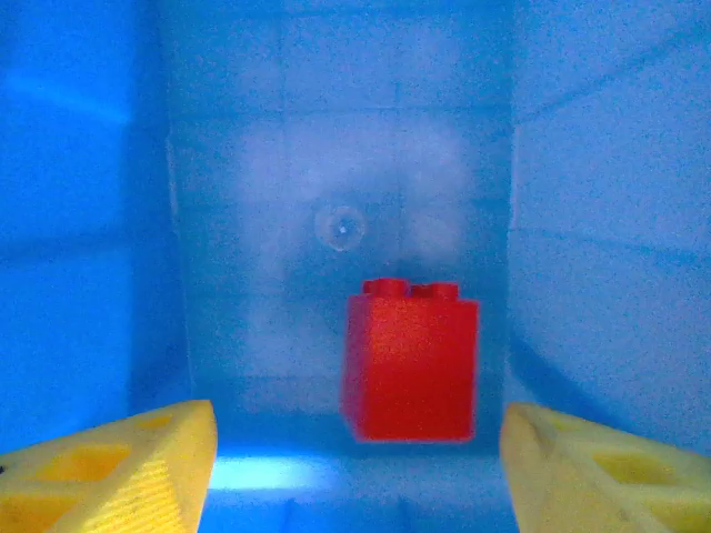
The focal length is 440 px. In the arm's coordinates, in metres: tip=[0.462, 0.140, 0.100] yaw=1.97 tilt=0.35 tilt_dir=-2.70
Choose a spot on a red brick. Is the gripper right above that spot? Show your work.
Red brick: at (411, 361)
Spot straight below the gripper: (361, 367)
Error right in the picture ~ 0.015 m
Error up in the picture ~ 0.001 m
Picture right, in the arm's axes = (cos(yaw), sin(yaw)) = (cos(1.97), sin(1.97)) = (-0.389, 0.921)
Picture up, in the arm's axes = (-sin(yaw), cos(yaw)) = (-0.921, -0.389)
Move = error right * picture right + error up * picture up = 0.015 * (-0.389, 0.921) + 0.001 * (-0.921, -0.389) = (-0.007, 0.013) m
Target = tip + move = (0.462, 0.140) + (-0.007, 0.013) = (0.455, 0.153) m
Distance to move = sqrt((-0.007)**2 + 0.013**2) = 0.015 m
Lined up (within 0.02 m)? 0.015 < 0.02, so yes
